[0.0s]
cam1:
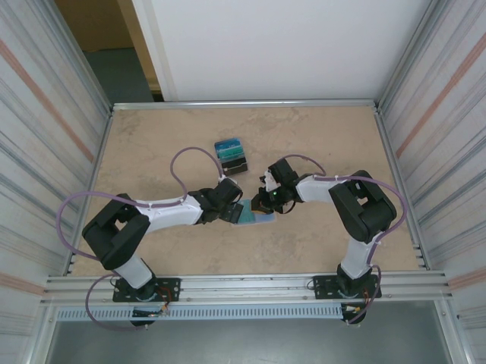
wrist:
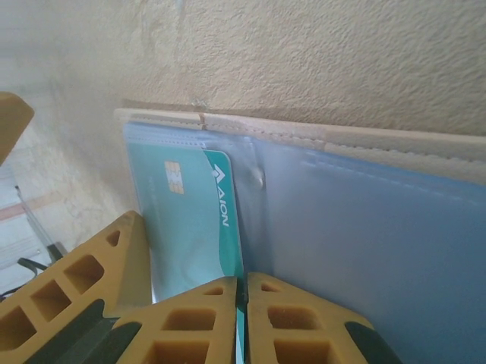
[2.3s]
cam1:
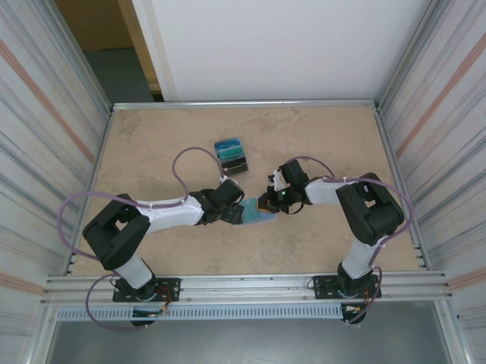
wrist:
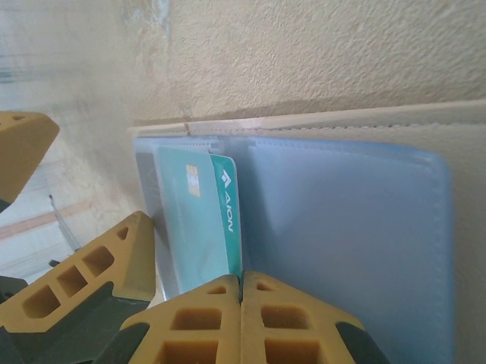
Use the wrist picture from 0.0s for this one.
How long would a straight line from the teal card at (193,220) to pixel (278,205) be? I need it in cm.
3 centimeters
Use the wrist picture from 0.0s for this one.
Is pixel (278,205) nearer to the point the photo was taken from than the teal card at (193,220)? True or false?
True
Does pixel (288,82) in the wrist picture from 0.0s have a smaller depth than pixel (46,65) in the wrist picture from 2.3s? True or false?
True
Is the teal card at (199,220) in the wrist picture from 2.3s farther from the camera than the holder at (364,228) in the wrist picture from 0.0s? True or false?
True
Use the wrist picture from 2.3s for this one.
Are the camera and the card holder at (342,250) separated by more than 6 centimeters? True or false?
True
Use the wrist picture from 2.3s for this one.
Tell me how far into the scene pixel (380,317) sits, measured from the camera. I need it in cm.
7 centimeters
